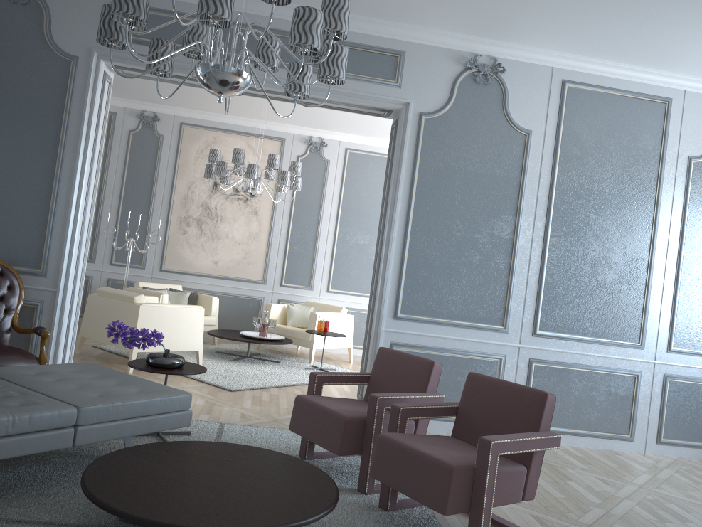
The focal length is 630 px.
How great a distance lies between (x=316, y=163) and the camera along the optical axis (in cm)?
791

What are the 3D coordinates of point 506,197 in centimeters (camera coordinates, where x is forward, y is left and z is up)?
(444, -110, 47)

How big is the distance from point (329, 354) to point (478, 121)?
13.4 feet

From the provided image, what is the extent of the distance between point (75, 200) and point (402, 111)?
89.0 inches

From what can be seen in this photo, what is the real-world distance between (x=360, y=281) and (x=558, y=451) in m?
4.05

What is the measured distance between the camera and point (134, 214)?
301 inches

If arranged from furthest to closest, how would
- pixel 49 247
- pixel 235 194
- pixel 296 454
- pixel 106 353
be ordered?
pixel 235 194, pixel 106 353, pixel 49 247, pixel 296 454

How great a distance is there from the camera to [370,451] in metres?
2.93

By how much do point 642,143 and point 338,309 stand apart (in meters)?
3.80

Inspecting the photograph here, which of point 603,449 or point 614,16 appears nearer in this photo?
point 614,16

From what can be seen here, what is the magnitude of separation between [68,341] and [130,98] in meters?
4.16

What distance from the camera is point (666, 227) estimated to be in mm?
4585

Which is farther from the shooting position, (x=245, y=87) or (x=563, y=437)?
(x=563, y=437)

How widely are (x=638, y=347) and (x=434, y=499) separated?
2814mm

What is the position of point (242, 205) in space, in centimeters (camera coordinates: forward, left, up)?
(780, 134, 71)

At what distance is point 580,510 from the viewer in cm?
313

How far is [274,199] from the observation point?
7841 millimetres

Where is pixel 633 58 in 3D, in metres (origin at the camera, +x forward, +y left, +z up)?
(4.35, -1.96, 1.42)

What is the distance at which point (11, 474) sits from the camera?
2625mm

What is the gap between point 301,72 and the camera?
2822mm

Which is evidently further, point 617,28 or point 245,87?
point 617,28

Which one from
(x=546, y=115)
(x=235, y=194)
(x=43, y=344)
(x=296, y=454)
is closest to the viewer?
(x=296, y=454)

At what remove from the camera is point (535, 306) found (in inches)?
176
